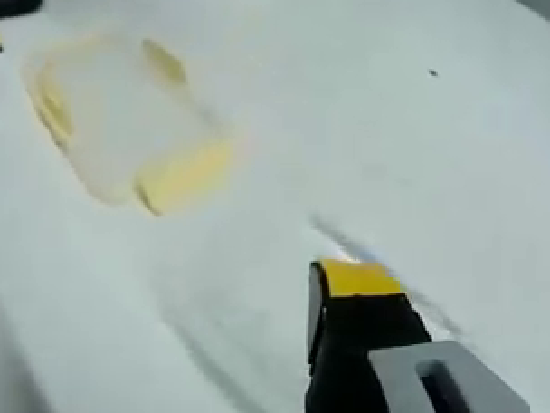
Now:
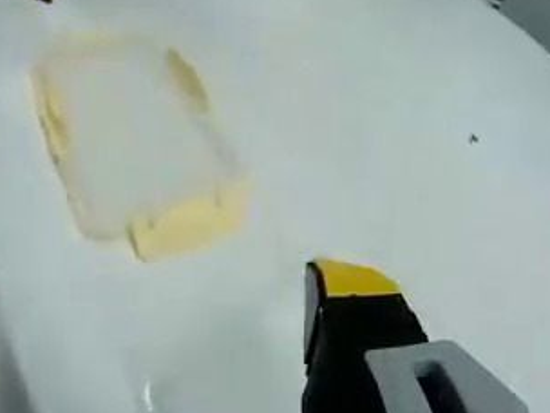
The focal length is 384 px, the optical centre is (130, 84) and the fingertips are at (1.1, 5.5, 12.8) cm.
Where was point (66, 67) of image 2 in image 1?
[53, 71]
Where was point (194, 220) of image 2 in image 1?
[191, 174]
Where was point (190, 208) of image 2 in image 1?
[186, 165]
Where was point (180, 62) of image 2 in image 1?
[156, 50]
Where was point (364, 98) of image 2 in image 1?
[328, 57]
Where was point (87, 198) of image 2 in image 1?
[94, 170]
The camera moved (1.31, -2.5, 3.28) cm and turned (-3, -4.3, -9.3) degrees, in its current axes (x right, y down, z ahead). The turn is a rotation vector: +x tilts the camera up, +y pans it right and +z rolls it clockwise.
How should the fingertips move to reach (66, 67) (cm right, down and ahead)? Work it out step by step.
In image 1: (53, 71)
Lens distortion: small
Without the rotation = (53, 71) rotated by (3, 4.3, 9.3) degrees = (87, 41)
Disparity in y = 41 - 67 = -26 px
Pixels from centre = 41 - 84 = -43 px
Depth = (focal length × move down - pixels from centre × move ahead) / disparity = (384 × (-2.5) - (-43) × 3.28) / (-26) = (-960 - (-141.04)) / (-26) = -818.96 / (-26) = 31.5 cm
Right of the camera ≈ -5.4 cm
Down from the camera ≈ -1.4 cm
Offset = (right, down, depth) - fingertips = (-5.4, -1.4, 31.5) - (1.1, 5.5, 12.8) = (-6.5, -6.9, 18.7) cm
Would the fingertips close on that exact spot? no
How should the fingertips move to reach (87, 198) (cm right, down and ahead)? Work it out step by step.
In image 1: (94, 170)
Lens distortion: small
Without the rotation = (94, 170) rotated by (3, 4.3, 9.3) degrees = (111, 144)
Disparity in y = 144 - 198 = -54 px
Pixels from centre = 144 - 84 = 60 px
Depth = (focal length × move down - pixels from centre × move ahead) / disparity = (384 × (-2.5) - 60 × 3.28) / (-54) = (-960 - 196.8) / (-54) = -1156.8 / (-54) = 21.4 cm
Right of the camera ≈ -2.5 cm
Down from the camera ≈ 6.6 cm
Offset = (right, down, depth) - fingertips = (-2.5, 6.6, 21.4) - (1.1, 5.5, 12.8) = (-3.6, 1.1, 8.6) cm
Would the fingertips close on that exact spot? no
